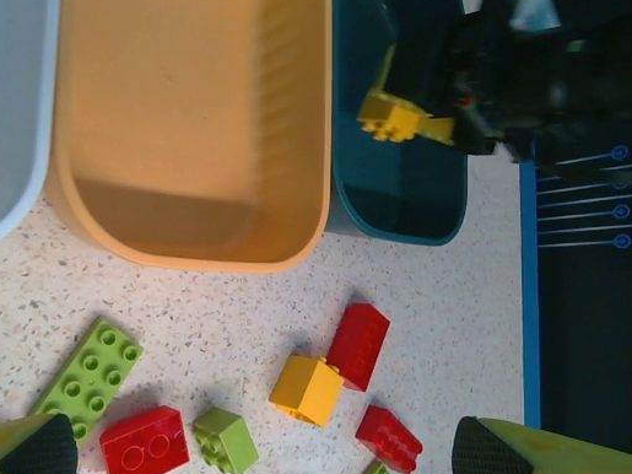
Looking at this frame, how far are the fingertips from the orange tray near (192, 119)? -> 25.8cm
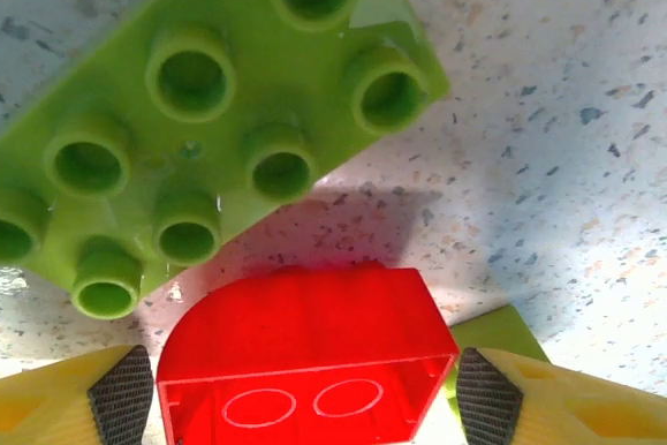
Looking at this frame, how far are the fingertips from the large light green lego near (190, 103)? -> 6.3cm
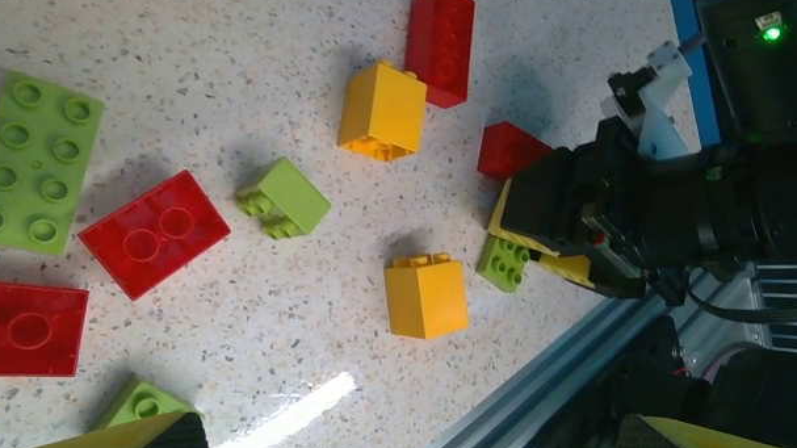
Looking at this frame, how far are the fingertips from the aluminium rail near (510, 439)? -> 28.4cm
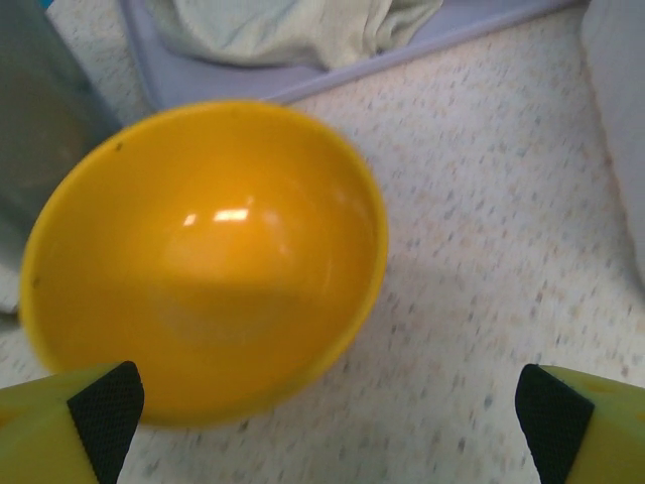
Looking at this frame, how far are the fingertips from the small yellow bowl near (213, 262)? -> 8.9cm
